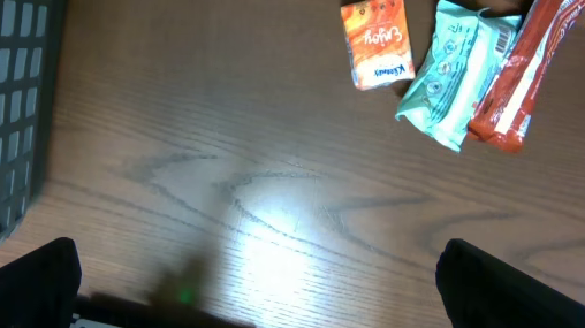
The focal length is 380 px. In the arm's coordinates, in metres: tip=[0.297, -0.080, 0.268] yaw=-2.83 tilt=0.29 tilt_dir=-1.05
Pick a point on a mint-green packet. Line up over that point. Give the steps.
Mint-green packet: pixel (473, 39)
Going straight down, the gripper lands at: (274, 112)
Gap right in the image ~ 0.163 m
Gap up in the image ~ 0.068 m
Image right, in the arm's axes = (cos(yaw), sin(yaw)) = (cos(-2.83), sin(-2.83)) = (-0.952, -0.307)
Image up, in the arm's axes = (-sin(yaw), cos(yaw)) = (0.307, -0.952)
Move = gap right * image right + gap up * image up = 0.163 * (-0.952, -0.307) + 0.068 * (0.307, -0.952) = (-0.134, -0.115) m
Target = tip + move = (0.297, -0.080) + (-0.134, -0.115) = (0.163, -0.195) m
Distance to move = sqrt((-0.134)**2 + (-0.115)**2) = 0.177 m
Lined up before the move (within 0.02 m)? 0.177 >= 0.02, so no
